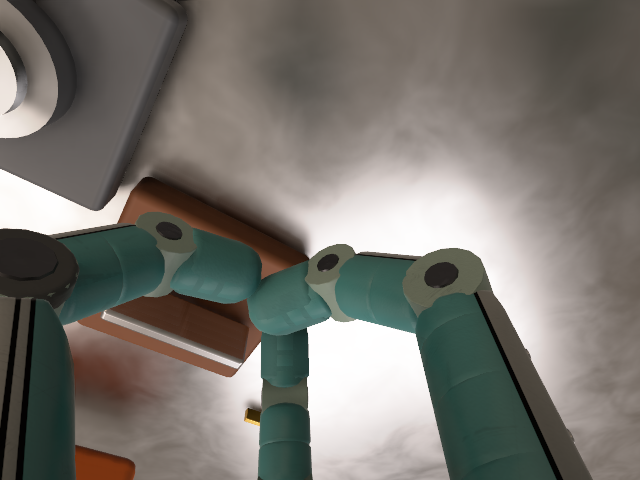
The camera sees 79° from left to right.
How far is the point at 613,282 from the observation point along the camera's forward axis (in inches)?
12.64

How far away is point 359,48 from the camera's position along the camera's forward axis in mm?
219

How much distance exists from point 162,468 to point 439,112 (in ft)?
1.558

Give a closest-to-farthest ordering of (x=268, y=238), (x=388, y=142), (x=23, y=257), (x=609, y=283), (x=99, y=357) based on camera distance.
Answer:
(x=23, y=257) → (x=388, y=142) → (x=268, y=238) → (x=609, y=283) → (x=99, y=357)

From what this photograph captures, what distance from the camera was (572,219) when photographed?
28.6 centimetres

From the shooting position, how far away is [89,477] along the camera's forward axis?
340 mm

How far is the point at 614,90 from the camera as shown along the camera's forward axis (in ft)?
0.778

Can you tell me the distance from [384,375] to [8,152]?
336 mm

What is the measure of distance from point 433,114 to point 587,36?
93mm

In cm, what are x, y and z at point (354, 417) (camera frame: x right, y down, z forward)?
(3.6, 18.7, 40.7)

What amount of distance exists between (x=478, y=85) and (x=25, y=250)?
24.0 centimetres

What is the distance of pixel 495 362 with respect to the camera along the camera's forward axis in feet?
0.204

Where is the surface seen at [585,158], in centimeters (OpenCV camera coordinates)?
(17.9, -5.5, 26.1)

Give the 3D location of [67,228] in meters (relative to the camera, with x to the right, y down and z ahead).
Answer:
(-0.179, -0.008, 0.273)

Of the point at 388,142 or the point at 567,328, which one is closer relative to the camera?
the point at 388,142

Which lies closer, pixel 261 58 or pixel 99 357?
pixel 261 58

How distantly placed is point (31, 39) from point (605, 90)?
0.310 m

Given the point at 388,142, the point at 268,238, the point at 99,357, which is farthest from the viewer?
the point at 99,357

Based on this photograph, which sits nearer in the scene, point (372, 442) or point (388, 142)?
point (388, 142)

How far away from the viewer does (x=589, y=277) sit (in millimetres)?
317

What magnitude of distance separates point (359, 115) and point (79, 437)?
43.2 centimetres

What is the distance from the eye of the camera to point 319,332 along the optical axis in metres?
0.338

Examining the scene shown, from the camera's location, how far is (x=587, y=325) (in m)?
0.347
